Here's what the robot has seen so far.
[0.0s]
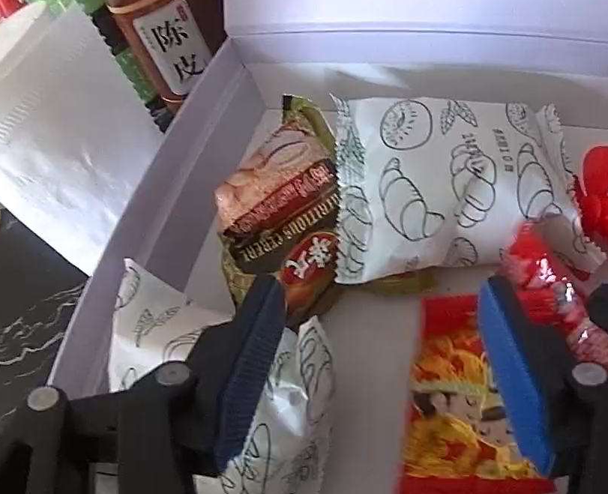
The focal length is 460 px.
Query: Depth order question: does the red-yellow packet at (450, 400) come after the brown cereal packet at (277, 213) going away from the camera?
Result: No.
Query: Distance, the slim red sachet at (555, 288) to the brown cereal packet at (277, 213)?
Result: I'd say 108 mm.
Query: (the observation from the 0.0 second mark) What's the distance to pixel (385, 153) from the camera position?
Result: Roughly 160 mm from the viewpoint.
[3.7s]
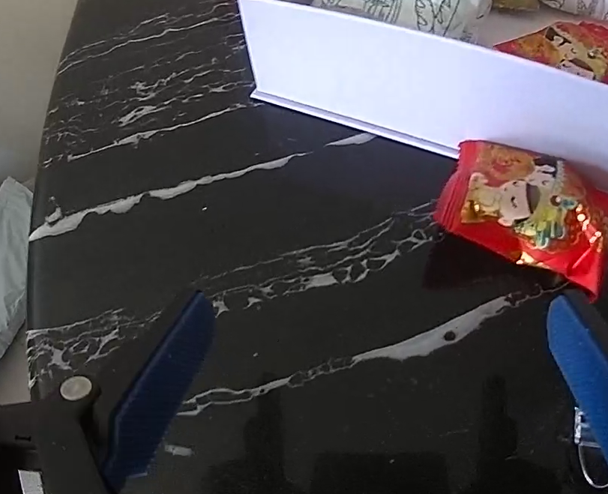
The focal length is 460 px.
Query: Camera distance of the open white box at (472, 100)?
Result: The depth is 160 mm.
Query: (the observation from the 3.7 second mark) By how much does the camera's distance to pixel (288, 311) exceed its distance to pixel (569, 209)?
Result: Depth difference is 28 mm.
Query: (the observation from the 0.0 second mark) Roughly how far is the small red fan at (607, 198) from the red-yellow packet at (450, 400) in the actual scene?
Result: Roughly 95 mm in a straight line.
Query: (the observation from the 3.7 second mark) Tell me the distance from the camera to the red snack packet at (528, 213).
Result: Maybe 141 mm.
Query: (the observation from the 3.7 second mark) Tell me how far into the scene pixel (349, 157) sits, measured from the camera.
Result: It's roughly 197 mm from the lens.
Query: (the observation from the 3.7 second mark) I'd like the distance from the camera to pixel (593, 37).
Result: It's 186 mm away.
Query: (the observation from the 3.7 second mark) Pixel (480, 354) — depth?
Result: Roughly 148 mm.
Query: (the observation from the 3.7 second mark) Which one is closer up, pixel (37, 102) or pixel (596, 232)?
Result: Going with pixel (596, 232).
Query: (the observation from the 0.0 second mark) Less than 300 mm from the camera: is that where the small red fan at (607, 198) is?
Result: Yes.
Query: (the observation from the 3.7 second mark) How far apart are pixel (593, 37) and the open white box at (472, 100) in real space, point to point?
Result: Just about 102 mm.
